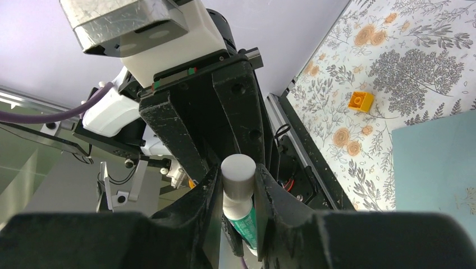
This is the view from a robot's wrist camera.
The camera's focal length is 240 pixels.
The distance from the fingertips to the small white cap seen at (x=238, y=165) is 16 millimeters.
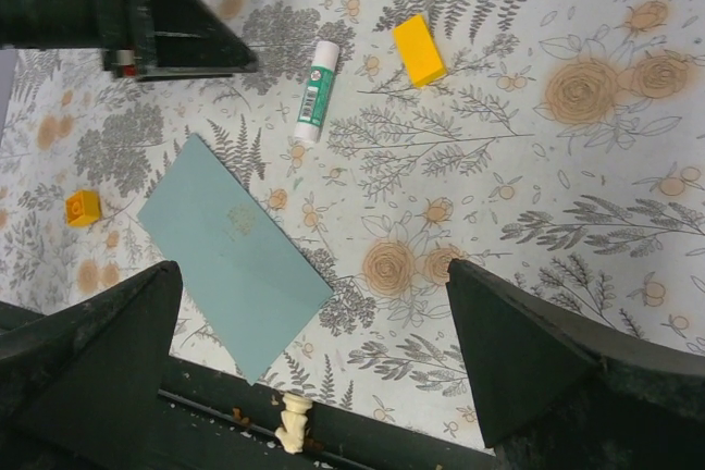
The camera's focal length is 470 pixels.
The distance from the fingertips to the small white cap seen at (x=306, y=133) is 255 millimeters.
